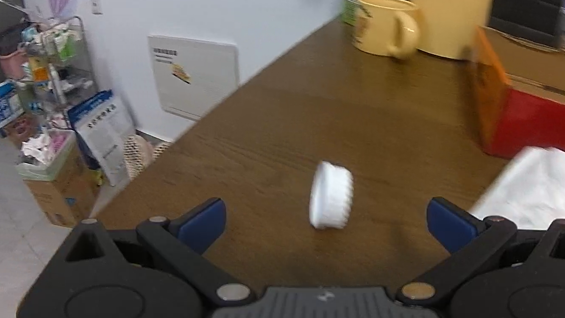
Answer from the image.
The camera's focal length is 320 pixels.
<question>If this photo were mirrored side-to-side, on which side of centre would the yellow mug be: right or left?</question>
<answer>left</answer>
<question>Of the yellow mug and the hard white cap at (332, 182), is the yellow mug the one that isn't nearer the camera?</question>
<answer>yes</answer>
<question>Would it be correct to say the hard white cap at (332, 182) sits farther from the lens than the yellow mug?</question>
<answer>no</answer>
<question>Plotting raw top-origin pixel (x, y) centers on a standard y-up chart, which point sits nearer the chart's bottom, the hard white cap at (332, 182) or the yellow mug?</question>
<answer>the yellow mug</answer>
